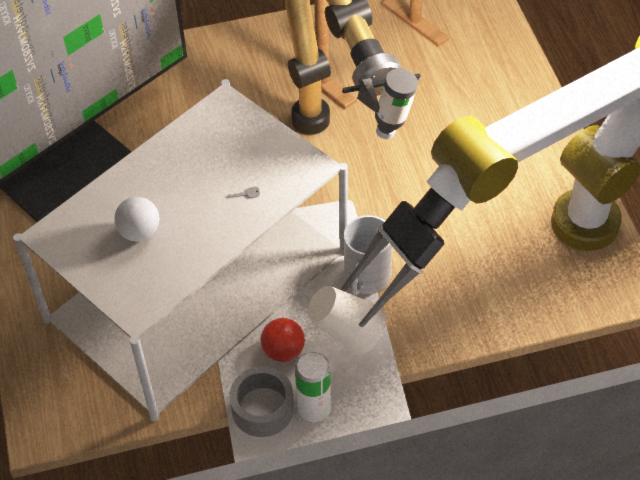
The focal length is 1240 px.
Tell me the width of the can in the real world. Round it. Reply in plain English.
A gripper closing on the can needs an opening of about 5 cm.
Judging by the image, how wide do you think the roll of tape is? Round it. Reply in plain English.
Edge to edge, the roll of tape spans 10 cm.
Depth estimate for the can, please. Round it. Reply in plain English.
The picture puts the can at a depth of 185 cm.
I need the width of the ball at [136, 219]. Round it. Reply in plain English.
The width across the ball at [136, 219] works out to 6 cm.
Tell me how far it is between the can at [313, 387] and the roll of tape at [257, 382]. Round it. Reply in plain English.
The real-world distance between the can at [313, 387] and the roll of tape at [257, 382] is approximately 15 cm.
